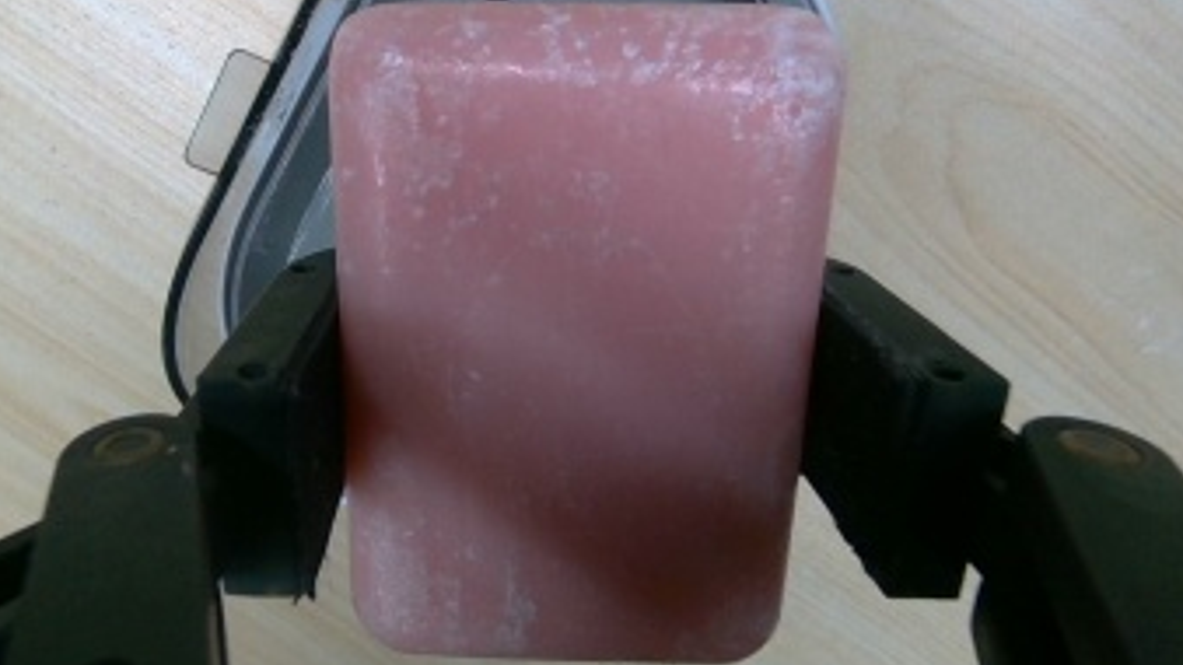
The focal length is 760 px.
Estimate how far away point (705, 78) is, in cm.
7.1
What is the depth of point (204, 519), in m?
0.06
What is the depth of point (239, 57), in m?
0.18
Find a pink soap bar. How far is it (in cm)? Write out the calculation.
Pixel: (586, 145)
Opposite edges: (344, 332), (810, 332)
Span in the image = 810 − 344 = 466 px
Physical span ≈ 4.9 cm
Distance = focal length × physical span / span in the image = 760 × 4.9 / 466 = 8.0 cm
